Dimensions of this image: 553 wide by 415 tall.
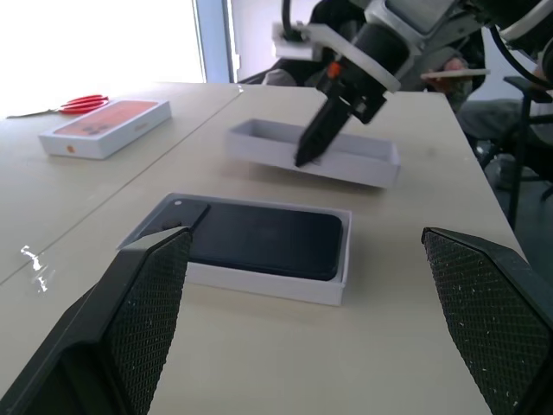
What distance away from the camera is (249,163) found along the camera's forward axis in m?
0.412

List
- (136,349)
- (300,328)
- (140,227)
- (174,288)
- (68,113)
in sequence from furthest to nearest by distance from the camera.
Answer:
1. (68,113)
2. (140,227)
3. (300,328)
4. (174,288)
5. (136,349)

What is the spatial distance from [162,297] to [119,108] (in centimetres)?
52.7

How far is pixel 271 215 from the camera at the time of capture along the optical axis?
0.941ft

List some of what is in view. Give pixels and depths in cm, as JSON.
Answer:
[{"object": "white box", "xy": [258, 277], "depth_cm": 23.3}, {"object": "lid", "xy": [345, 159], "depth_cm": 32.2}]

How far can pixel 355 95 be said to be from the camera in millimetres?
282

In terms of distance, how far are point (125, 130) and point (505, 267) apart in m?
0.487

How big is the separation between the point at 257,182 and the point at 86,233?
0.562 ft

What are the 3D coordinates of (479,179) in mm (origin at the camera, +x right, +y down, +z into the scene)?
(219, -32, 365)

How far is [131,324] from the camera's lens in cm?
6.4

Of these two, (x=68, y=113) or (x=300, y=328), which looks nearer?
(x=300, y=328)

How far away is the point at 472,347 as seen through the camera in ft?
0.254

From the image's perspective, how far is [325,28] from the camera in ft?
0.919

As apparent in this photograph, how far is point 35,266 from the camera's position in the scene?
0.273 metres

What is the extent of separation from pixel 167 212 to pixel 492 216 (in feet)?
0.962

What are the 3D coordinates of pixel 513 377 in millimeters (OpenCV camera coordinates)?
(45, 32, 64)

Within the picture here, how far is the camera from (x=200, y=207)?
11.74 inches

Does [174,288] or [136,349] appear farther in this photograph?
[174,288]
